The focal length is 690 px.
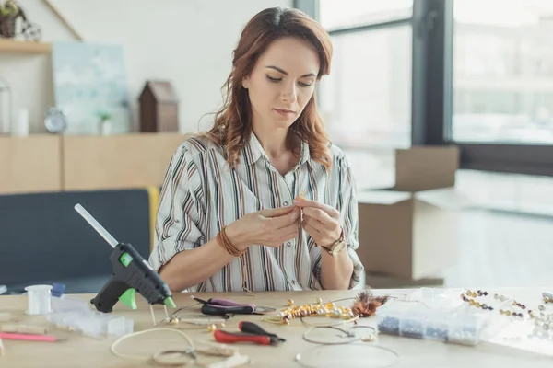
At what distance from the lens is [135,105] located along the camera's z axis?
371 cm

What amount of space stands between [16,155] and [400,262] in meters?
1.77

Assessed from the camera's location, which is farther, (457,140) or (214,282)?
(457,140)

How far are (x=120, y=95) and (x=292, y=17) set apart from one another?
1.99 meters

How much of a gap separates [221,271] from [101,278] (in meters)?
1.52

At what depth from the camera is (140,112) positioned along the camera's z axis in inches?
145

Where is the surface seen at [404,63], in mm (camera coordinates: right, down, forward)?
(629, -593, 3414)

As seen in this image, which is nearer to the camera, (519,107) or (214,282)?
(214,282)

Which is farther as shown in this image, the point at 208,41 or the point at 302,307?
the point at 208,41

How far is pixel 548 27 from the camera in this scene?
2.75 metres

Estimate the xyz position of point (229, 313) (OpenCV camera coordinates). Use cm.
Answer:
(-10, 27, 143)

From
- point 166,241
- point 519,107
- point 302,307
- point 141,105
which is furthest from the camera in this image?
point 141,105

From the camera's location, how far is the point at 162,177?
356cm

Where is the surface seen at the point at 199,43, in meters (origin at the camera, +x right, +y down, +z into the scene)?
(-0.43, -0.79, 3.89)

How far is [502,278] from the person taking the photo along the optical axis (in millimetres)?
3041

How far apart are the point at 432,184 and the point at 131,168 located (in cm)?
147

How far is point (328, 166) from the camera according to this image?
76.7 inches

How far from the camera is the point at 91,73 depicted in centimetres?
350

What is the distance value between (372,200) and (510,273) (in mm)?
694

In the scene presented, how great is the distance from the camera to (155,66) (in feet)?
12.3

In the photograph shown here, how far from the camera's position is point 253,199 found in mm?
1851

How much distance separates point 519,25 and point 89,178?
2.05m

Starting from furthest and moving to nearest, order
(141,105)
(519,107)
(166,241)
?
1. (141,105)
2. (519,107)
3. (166,241)
